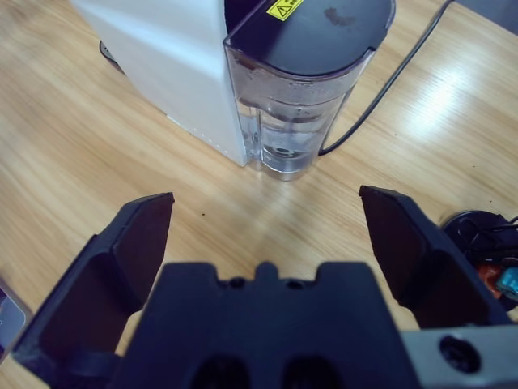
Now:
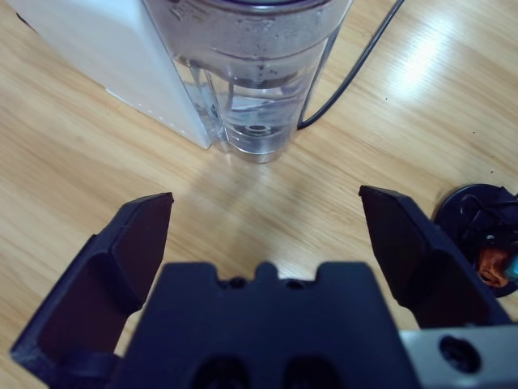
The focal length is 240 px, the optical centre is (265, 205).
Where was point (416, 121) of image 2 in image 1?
[421, 155]
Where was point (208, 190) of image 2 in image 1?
[241, 200]
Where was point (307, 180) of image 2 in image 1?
[324, 197]
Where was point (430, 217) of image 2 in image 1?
hidden
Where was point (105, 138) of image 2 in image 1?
[162, 153]
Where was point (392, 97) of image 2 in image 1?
[400, 134]
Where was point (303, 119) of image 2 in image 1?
[323, 147]
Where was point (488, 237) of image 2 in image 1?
[485, 257]
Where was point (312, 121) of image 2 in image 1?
[331, 150]
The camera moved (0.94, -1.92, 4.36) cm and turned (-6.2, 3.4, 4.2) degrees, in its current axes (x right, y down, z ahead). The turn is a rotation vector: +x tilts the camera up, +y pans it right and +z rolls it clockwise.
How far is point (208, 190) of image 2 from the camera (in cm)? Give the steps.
In image 1: (241, 200)
Lens distortion: small
Corrected for the turn = (241, 200) rotated by (6.2, -3.4, -4.2) degrees = (225, 176)
Disparity in x = 225 - 208 = 17 px
Pixels from centre = 225 - 265 = -40 px
Depth = (focal length * move right - pixels from centre * move ahead) / disparity = (240 * 0.94 - (-40) * 4.36) / 17 = (225.6 - (-174.4)) / 17 = 400 / 17 = 23.5 cm
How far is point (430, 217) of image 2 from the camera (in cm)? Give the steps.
In image 1: hidden, so can't triangulate
Estimated depth: about 24.1 cm
